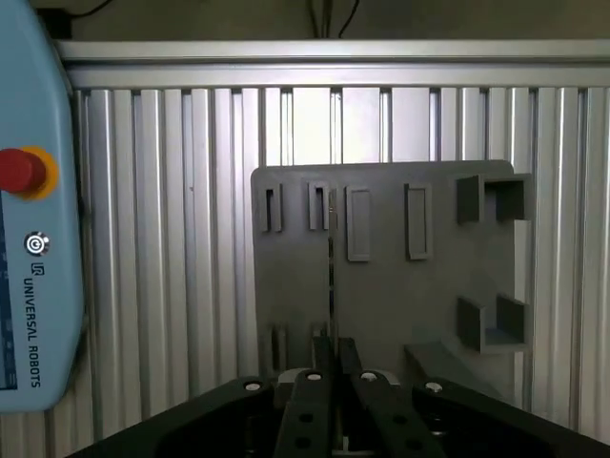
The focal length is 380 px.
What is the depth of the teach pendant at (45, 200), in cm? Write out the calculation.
Actual size: about 27.2 cm
Edges: (45, 31), (45, 409)
Apparent size = 409 - 31 = 378 px
Distance from the camera = focal length * actual size / apparent size = 380 * 27.2 / 378 = 27.3 cm
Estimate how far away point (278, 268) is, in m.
0.30
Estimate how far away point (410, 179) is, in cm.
29.4
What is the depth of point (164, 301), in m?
0.30
